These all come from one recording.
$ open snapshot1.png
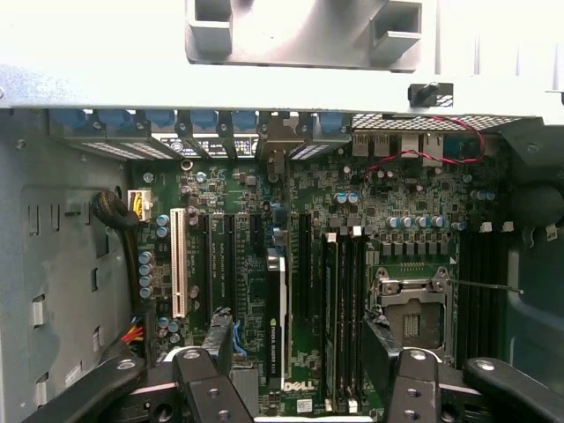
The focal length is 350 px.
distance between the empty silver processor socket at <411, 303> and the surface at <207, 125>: 9.2 in
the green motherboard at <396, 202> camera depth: 11.7 in
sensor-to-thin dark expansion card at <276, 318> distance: 8.8 in
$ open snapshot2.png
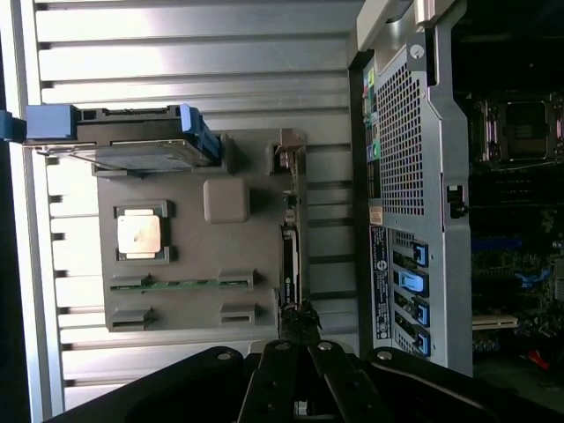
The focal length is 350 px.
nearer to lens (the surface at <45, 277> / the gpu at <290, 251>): the gpu at <290, 251>
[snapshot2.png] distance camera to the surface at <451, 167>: 8.1 in
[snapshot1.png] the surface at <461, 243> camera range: 12.0 in
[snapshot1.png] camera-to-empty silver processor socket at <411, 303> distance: 11.9 in
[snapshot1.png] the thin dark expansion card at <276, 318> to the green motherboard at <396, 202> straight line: 5.8 in
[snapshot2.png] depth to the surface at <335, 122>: 14.7 in
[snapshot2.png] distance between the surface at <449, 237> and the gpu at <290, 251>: 5.0 in
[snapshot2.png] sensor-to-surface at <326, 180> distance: 14.7 in
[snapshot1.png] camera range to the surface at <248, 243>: 11.3 in
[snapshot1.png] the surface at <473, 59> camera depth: 12.6 in
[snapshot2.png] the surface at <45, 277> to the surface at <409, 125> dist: 15.3 in
